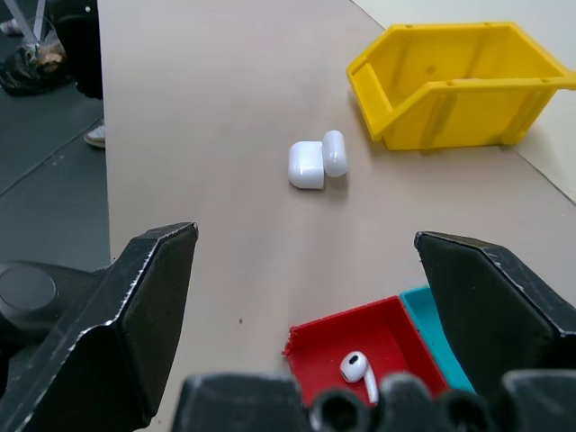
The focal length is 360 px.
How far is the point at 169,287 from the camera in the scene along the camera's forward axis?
2.97 inches

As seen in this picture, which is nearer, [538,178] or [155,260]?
[155,260]

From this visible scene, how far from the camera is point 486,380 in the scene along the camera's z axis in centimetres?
7.1

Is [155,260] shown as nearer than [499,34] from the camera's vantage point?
Yes

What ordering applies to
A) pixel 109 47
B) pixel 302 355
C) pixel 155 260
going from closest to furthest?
pixel 155 260 → pixel 302 355 → pixel 109 47

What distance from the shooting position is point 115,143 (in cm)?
34.4

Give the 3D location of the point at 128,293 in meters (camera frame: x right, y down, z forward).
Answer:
(-0.026, 0.013, 0.060)

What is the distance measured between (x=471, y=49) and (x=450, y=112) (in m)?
0.119

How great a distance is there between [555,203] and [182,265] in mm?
330

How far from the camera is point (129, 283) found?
0.204 feet

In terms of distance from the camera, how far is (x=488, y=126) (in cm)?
32.1

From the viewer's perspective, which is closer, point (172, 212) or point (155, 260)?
point (155, 260)

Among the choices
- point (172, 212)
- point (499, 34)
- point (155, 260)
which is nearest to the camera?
point (155, 260)

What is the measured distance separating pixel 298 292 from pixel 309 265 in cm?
2.4

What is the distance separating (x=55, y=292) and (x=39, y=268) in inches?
1.67

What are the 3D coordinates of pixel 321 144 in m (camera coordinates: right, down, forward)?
(0.034, -0.062, 0.312)

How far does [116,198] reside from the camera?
0.979 ft

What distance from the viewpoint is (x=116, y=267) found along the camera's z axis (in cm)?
6.6

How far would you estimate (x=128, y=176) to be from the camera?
314 mm

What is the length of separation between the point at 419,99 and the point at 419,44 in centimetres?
10.7

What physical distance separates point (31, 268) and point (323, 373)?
37.8 cm

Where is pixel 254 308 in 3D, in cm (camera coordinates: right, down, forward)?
(-1.9, 6.1, 23.5)

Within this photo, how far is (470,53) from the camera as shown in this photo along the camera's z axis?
368 millimetres
